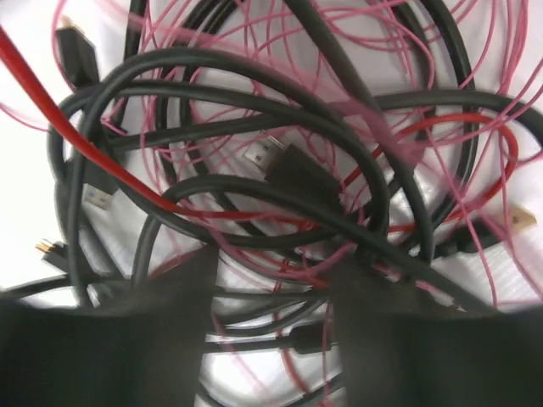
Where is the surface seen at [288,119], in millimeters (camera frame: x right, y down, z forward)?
(6, -30, 113)

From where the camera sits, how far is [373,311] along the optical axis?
0.071 m

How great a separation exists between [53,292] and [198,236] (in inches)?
5.07

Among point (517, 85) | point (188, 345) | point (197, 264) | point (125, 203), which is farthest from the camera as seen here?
point (125, 203)

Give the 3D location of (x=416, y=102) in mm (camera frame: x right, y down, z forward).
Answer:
(57, -42, 130)

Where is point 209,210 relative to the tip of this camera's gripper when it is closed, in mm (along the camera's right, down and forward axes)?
(-29, -16, 7)

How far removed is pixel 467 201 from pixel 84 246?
18.6 centimetres

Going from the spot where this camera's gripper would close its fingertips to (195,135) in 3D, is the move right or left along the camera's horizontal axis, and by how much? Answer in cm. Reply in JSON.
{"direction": "left", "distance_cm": 2.9}

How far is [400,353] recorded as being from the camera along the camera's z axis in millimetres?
52

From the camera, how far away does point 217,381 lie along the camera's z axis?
0.200m

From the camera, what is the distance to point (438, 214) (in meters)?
0.148

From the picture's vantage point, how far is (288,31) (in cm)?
13.7

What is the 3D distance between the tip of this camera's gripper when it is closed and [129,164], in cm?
7.9

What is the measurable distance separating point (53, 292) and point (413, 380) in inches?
8.29

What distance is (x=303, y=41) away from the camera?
138mm

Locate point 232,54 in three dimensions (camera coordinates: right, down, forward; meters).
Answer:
(-0.013, -0.051, 0.110)

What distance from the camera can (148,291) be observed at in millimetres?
87

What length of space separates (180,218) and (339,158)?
2.76 inches

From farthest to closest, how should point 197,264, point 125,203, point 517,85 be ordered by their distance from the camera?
point 125,203, point 517,85, point 197,264

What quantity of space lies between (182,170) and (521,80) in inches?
5.82

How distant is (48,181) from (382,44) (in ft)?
0.582

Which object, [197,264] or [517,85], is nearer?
[197,264]

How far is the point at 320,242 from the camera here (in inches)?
5.19

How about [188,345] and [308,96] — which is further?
[308,96]

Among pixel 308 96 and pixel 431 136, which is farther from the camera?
pixel 431 136

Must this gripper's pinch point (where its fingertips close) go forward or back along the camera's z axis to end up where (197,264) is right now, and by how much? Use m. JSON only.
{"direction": "back", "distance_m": 0.041}

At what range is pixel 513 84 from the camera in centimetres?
13.2
